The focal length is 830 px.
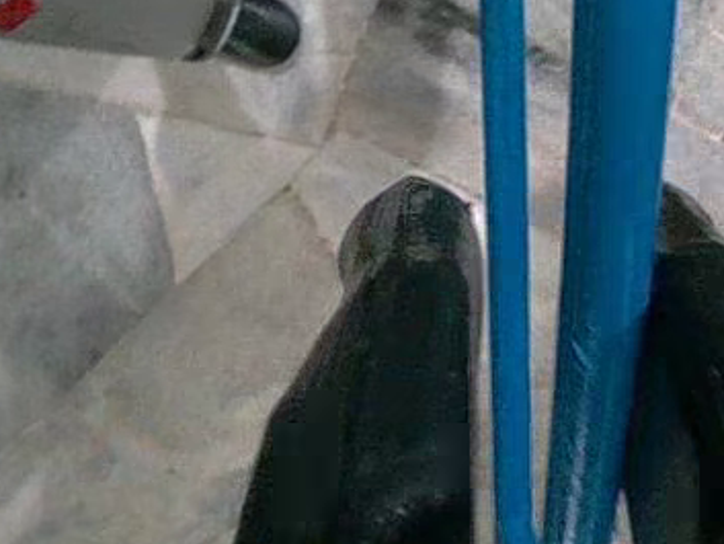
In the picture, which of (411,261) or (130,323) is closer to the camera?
(411,261)

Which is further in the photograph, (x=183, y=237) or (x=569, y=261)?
(x=183, y=237)

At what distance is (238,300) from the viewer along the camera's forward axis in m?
0.854

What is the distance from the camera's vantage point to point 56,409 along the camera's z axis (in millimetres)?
910

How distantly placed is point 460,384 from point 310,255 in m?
0.770

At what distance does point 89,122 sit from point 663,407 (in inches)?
32.15

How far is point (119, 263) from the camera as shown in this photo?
0.856 m

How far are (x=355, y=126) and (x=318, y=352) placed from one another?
735 mm

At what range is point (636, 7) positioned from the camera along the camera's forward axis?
0.192 ft

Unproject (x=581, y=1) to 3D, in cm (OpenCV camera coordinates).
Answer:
(1.7, -2.1, 6.1)

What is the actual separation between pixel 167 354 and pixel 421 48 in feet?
1.310

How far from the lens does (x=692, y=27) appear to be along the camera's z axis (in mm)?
752

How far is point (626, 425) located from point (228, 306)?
79.8cm

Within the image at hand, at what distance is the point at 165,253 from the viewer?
848mm

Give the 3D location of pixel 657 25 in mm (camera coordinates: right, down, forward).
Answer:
(22, -18, 59)

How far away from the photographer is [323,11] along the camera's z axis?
76.4 centimetres

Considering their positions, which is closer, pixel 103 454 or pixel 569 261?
pixel 569 261

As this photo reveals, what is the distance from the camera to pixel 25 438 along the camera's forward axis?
3.026ft

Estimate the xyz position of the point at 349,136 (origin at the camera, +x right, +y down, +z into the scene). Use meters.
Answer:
(-0.012, -0.130, 0.794)

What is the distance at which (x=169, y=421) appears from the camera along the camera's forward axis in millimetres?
904

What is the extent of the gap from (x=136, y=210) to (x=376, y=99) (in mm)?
257
